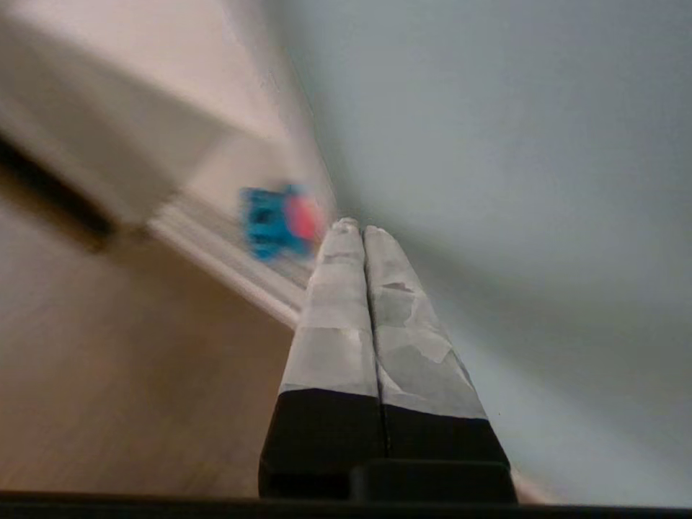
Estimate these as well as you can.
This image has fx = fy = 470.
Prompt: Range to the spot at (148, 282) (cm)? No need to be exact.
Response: 107 cm

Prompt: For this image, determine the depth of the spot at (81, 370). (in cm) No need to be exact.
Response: 88 cm

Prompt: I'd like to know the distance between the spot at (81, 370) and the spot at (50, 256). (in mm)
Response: 377 mm

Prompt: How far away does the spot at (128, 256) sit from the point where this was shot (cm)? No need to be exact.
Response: 112 cm

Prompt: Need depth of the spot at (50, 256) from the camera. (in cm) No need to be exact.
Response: 110 cm

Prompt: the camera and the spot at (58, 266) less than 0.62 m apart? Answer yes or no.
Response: no

